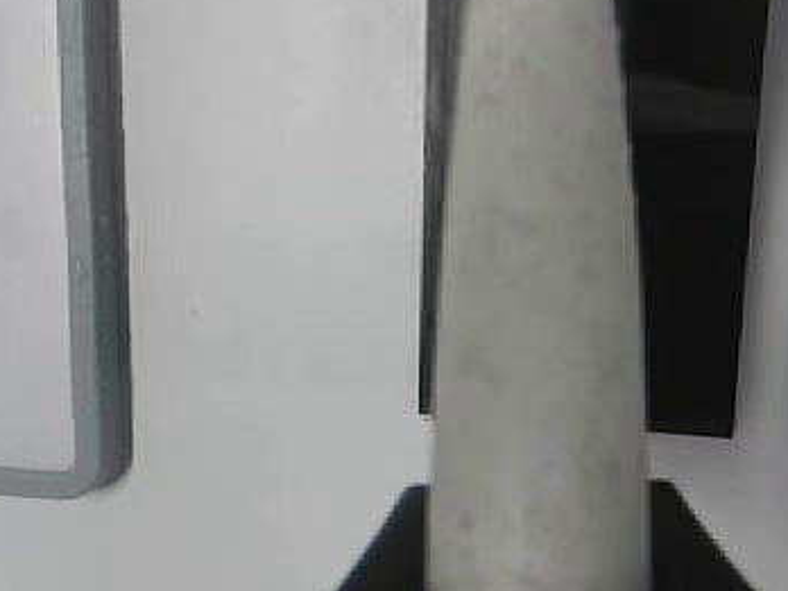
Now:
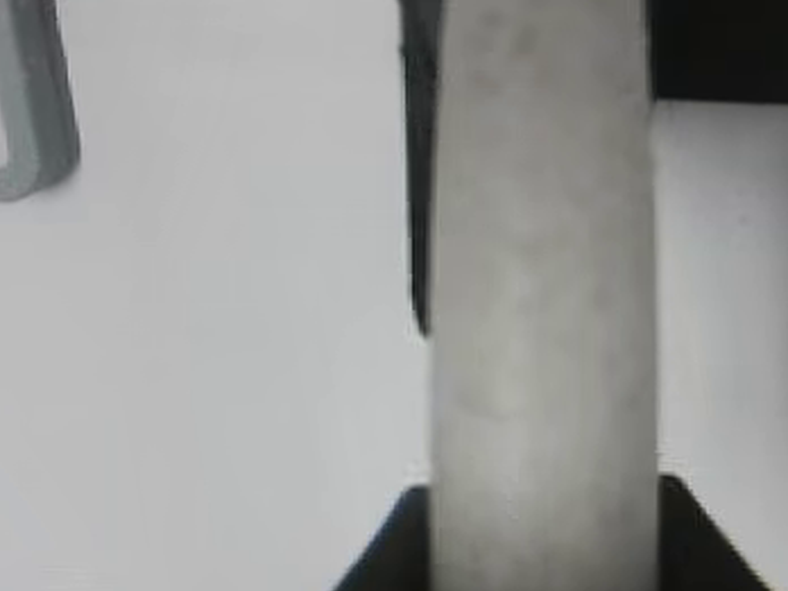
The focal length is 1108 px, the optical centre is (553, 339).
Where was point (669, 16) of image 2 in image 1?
hidden
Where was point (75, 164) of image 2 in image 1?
[127, 468]
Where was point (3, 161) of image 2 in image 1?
[68, 464]
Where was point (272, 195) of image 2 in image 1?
[292, 495]
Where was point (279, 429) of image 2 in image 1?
out of view
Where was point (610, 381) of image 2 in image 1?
moved
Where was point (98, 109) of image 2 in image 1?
[154, 423]
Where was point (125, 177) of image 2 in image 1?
[169, 479]
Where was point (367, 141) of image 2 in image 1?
[376, 452]
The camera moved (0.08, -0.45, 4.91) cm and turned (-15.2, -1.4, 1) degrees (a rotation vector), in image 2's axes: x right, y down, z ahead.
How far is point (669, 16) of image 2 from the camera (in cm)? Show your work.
In image 1: hidden, so can't triangulate
Estimated depth: about 21.6 cm
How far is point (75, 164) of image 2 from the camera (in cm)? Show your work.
In image 1: (127, 468)
Lens distortion: small
Corrected for the turn = (127, 468) rotated by (15.2, 1.4, -1) degrees = (156, 180)
Disparity in x = 156 - 75 = 81 px
Pixels from centre = 156 - 553 = -397 px
Depth = (focal length * move right - pixels from centre * move ahead) / disparity = (1108 * 0.08 - (-397) * 4.91) / 81 = (88.64 - (-1949.27)) / 81 = 2037.91 / 81 = 25.2 cm
